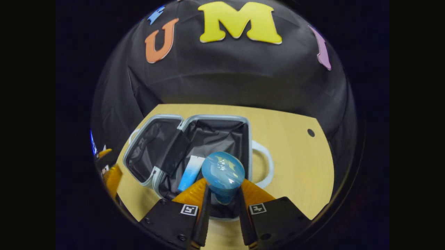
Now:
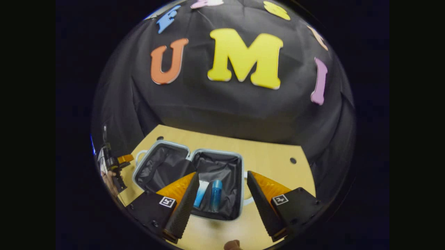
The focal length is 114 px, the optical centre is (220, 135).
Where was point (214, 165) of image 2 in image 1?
[213, 136]
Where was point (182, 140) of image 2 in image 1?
[180, 113]
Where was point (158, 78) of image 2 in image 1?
[152, 58]
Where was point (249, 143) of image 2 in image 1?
[256, 110]
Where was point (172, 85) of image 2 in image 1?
[166, 59]
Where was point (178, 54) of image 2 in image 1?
[170, 32]
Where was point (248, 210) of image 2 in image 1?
hidden
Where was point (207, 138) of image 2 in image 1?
[207, 108]
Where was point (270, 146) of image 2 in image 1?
[280, 113]
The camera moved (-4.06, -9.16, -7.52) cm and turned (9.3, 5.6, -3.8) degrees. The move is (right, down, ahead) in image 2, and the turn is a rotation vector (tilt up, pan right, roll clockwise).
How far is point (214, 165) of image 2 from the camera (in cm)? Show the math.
In image 1: (213, 136)
Lens distortion: too large to triangulate
Depth ≈ 46.9 cm
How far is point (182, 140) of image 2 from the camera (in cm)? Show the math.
In image 1: (180, 113)
Lens distortion: too large to triangulate
Depth ≈ 63.5 cm
